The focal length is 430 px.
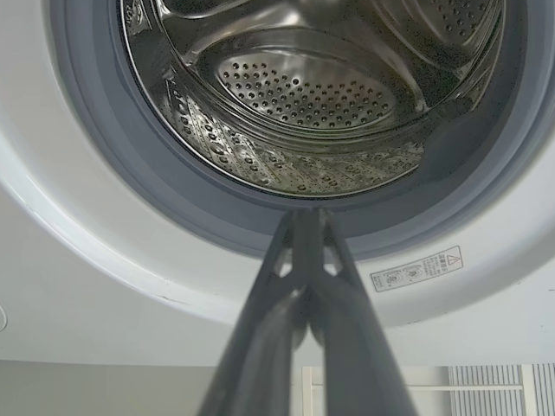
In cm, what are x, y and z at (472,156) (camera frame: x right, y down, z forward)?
(15.1, -4.0, 31.8)

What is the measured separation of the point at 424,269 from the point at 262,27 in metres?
0.456

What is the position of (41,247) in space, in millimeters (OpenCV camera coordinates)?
(-209, 35, 395)

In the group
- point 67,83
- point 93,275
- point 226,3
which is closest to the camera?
point 67,83

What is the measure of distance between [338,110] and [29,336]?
1.786ft

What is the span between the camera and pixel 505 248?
345mm

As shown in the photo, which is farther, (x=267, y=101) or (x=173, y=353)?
(x=267, y=101)

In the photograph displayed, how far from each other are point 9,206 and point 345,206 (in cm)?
28.8

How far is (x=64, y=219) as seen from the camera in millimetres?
387

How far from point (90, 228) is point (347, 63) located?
463mm

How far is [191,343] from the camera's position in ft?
1.482

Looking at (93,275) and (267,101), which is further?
(267,101)

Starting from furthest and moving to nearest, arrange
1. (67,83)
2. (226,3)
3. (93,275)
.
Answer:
(226,3) → (93,275) → (67,83)

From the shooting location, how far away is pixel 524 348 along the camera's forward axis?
15.33 inches

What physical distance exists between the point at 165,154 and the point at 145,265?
10.9cm

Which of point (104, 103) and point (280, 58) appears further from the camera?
point (280, 58)

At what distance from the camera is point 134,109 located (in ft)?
1.229

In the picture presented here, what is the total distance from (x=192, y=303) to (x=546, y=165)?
0.330 meters

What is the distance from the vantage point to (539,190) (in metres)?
0.310

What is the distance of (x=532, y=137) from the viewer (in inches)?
11.28

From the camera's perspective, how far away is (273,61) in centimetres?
68.5

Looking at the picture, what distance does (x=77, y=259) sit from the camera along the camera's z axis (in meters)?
0.397

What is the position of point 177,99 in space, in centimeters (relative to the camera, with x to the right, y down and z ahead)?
(-15.2, -16.8, 66.3)
